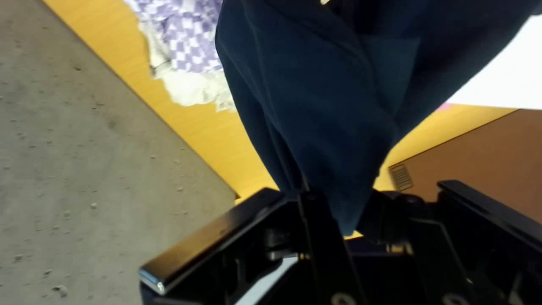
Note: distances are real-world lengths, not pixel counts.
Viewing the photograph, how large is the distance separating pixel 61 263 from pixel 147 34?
1.155 ft

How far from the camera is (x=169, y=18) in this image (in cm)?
43.5

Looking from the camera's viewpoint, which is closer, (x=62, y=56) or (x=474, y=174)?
(x=62, y=56)

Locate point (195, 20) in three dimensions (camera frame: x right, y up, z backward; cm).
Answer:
(-10.6, 18.4, -43.1)

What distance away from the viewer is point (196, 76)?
0.52 metres

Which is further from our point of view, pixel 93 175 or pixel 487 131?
pixel 487 131

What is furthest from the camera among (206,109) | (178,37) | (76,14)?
(206,109)

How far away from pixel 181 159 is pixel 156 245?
0.22 meters

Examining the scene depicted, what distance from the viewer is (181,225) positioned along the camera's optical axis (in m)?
0.64

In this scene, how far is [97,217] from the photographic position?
18.38 inches

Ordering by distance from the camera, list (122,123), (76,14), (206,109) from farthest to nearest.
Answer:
(206,109), (122,123), (76,14)

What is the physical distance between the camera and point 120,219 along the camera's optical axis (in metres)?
0.51

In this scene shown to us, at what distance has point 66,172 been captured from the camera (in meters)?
0.44

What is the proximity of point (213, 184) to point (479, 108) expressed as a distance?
66.2 cm

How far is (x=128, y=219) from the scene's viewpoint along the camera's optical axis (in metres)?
0.52

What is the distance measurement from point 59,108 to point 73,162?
86mm

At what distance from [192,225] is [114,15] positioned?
0.43 metres

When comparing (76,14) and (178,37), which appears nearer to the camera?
(178,37)

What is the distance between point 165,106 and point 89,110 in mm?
168

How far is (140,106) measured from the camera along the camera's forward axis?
645 mm

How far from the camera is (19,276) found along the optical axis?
1.149 feet

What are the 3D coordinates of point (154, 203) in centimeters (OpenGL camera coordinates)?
(-22.2, -9.4, -58.8)

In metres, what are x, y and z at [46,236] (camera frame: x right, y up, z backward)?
(-0.282, -0.104, -0.391)
